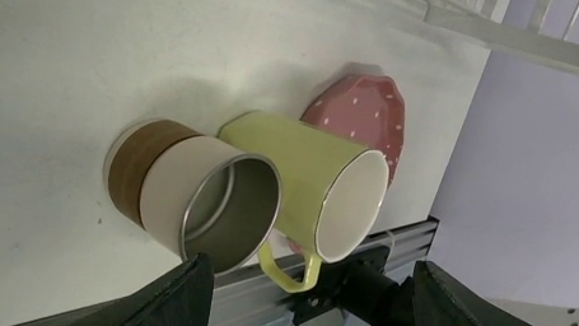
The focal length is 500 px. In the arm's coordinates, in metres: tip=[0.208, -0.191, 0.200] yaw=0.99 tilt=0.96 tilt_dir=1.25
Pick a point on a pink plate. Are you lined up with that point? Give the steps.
Pink plate: pixel (360, 108)
Where the gripper would land, going straight down: (2, 96)
Error right in the picture ≈ 0.294 m
Error up in the picture ≈ -0.124 m
Picture right, in the arm's axes = (cos(yaw), sin(yaw)) = (cos(0.99), sin(0.99)) = (0.549, 0.836)
Picture up, in the arm's axes = (-sin(yaw), cos(yaw)) = (-0.836, 0.549)
Move = error right · picture right + error up · picture up = 0.294 · (0.549, 0.836) + (-0.124) · (-0.836, 0.549) = (0.265, 0.178) m
Target = tip + move = (0.208, -0.191) + (0.265, 0.178) = (0.473, -0.013) m
Distance to move = √(0.265² + 0.178²) = 0.319 m
Lined up (within 0.02 m)? 0.319 ≥ 0.02, so no
